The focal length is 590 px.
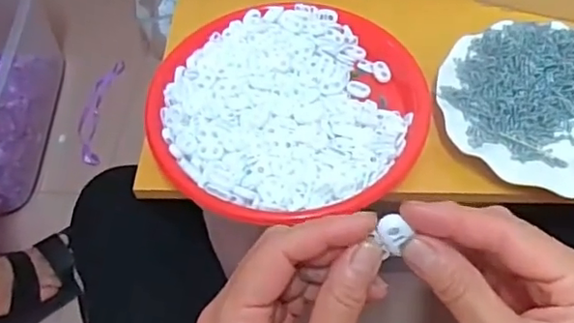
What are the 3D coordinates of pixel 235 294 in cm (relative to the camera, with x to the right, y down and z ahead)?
(-2.2, 5.5, 25.1)

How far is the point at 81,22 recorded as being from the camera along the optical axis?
4.337 ft

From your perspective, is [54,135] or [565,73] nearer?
[565,73]

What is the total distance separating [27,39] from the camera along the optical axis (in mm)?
1096

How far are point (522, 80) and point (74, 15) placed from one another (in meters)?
1.082

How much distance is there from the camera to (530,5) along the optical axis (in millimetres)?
592

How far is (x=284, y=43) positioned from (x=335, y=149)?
118mm

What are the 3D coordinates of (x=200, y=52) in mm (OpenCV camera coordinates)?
(-80, -101, 535)

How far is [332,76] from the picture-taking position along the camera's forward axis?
0.529 metres

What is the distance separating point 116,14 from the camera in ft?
4.520

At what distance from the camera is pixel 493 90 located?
1.681ft

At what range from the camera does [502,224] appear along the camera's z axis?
251 millimetres

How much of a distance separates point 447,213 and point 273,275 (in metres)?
0.079

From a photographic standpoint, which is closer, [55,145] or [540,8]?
[540,8]

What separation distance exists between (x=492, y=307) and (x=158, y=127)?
0.325 metres

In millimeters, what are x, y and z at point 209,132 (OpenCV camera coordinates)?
(-64, -24, 480)

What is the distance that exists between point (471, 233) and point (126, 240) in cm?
31.9

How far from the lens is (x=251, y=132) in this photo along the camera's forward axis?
48.4cm

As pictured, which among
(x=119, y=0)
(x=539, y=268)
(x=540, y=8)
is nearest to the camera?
(x=539, y=268)

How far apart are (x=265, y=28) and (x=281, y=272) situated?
33.5 centimetres

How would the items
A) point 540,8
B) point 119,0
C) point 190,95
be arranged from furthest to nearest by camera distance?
point 119,0, point 540,8, point 190,95

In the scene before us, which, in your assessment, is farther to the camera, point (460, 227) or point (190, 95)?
point (190, 95)

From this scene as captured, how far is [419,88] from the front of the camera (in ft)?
1.668
